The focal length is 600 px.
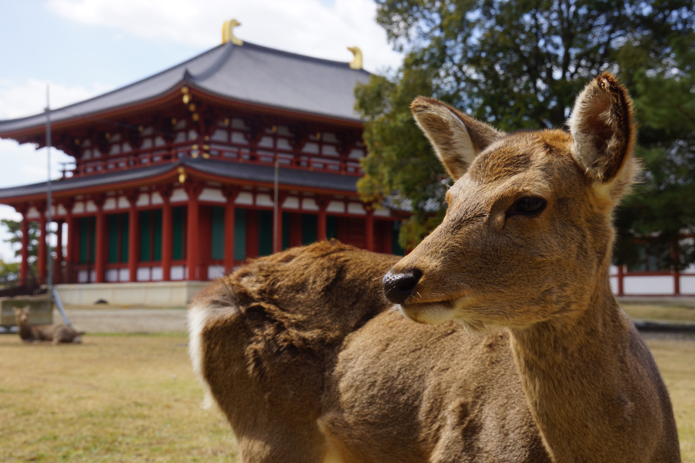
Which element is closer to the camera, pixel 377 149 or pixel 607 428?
pixel 607 428

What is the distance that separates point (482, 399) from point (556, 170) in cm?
97

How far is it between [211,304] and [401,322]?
1.15 m

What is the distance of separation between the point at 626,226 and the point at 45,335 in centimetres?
1446

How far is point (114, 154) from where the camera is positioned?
1008 inches

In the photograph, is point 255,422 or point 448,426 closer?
point 448,426

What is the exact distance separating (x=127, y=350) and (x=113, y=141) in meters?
15.7

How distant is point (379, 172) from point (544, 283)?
15.0 metres

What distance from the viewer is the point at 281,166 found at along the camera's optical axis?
2400cm

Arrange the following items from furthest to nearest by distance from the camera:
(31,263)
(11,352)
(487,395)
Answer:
(31,263)
(11,352)
(487,395)

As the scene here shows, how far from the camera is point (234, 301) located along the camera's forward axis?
130 inches

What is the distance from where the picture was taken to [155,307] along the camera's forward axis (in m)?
21.1

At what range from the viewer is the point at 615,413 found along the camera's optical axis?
2055 mm

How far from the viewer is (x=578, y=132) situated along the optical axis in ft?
6.83

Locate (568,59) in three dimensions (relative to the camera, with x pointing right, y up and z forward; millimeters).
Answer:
(5579, 4334, 15008)

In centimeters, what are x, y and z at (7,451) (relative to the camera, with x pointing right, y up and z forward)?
(-282, -183, 494)

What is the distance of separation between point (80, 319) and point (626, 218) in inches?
668

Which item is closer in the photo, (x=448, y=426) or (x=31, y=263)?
(x=448, y=426)

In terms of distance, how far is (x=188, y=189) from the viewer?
2186 cm

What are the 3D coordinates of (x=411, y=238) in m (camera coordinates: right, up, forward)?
(1.74, -0.18, 16.11)

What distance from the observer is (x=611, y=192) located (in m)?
2.15

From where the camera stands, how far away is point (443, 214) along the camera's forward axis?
45.2 ft

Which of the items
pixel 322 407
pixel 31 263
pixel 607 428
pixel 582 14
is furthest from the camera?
pixel 31 263
